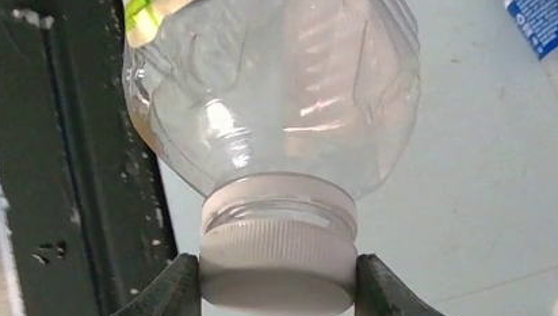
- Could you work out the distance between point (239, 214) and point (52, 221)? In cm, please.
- I get 33.2 centimeters.
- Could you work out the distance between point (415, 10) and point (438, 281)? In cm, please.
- I get 18.5 centimeters.
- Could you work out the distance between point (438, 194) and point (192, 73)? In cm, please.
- I get 27.5 centimeters.
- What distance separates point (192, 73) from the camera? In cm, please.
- I'd say 15.1 centimeters.
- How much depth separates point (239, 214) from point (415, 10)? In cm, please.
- Depth difference is 26.8 centimeters.
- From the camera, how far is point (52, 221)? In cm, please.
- Looks like 42.8 centimeters.
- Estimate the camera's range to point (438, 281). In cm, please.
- Somewhere near 38.2 centimeters.
